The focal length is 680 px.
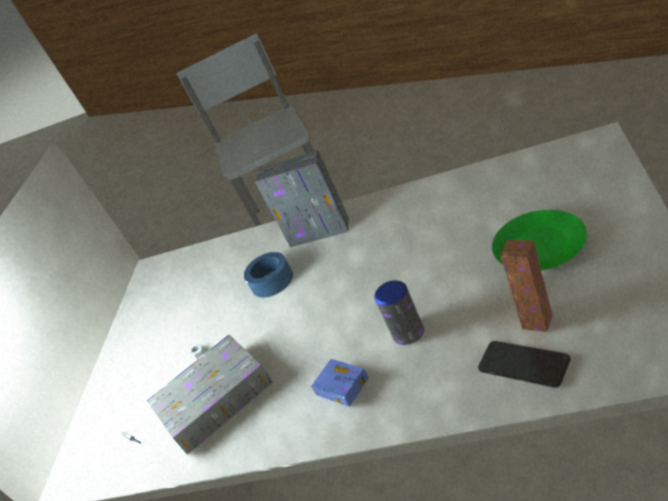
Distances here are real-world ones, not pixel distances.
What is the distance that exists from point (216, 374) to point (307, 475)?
3.287ft

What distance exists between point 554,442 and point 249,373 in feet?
3.620

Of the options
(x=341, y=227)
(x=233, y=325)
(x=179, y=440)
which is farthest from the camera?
(x=341, y=227)

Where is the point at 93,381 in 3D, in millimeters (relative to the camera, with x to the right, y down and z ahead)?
(-575, 313, 1618)

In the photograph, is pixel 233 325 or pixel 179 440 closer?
pixel 179 440

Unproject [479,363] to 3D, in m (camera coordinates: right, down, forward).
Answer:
(0.262, 0.204, 1.225)

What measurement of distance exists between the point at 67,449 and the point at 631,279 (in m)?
1.210

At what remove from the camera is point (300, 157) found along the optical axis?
5.310ft

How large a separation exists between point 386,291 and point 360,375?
0.166 metres

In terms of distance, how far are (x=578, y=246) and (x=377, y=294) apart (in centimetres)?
41.4

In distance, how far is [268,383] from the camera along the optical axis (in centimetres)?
138.4

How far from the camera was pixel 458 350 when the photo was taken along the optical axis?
127.4 centimetres

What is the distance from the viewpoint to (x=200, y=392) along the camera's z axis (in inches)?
53.59

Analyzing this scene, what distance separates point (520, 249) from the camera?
114.2 cm

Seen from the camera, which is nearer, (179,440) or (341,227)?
(179,440)

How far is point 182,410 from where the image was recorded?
4.405 feet

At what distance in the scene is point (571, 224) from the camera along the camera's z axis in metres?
1.401

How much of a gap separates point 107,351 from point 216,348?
0.396 metres

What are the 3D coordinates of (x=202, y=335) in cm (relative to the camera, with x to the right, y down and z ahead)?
(-31.0, 20.0, 159.6)

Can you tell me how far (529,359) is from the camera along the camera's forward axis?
3.903 ft

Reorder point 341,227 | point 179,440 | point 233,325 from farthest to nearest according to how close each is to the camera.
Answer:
point 341,227 → point 233,325 → point 179,440

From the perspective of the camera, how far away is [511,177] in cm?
161.8
